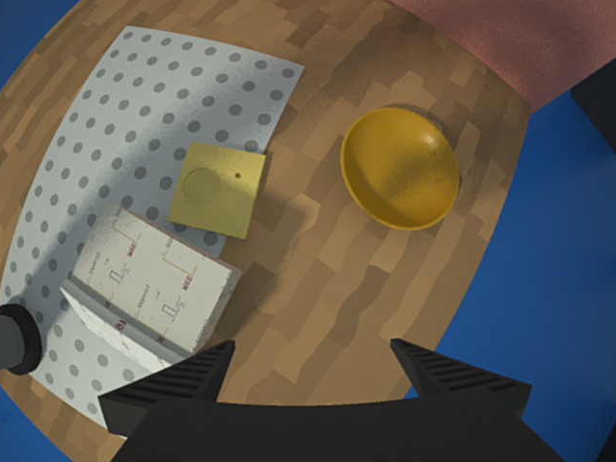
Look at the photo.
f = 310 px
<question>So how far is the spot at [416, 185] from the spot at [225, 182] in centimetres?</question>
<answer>roughly 20 cm</answer>
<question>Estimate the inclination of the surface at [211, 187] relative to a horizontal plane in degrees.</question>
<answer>roughly 0°</answer>
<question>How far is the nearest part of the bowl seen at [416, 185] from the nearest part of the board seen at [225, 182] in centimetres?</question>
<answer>roughly 7 cm</answer>
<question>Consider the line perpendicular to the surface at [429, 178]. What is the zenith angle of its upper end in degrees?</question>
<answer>roughly 24°</answer>
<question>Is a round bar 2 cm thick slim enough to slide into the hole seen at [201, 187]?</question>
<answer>yes</answer>
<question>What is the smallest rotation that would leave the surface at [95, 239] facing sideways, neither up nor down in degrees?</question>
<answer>roughly 90°</answer>
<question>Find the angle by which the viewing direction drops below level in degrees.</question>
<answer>roughly 80°</answer>
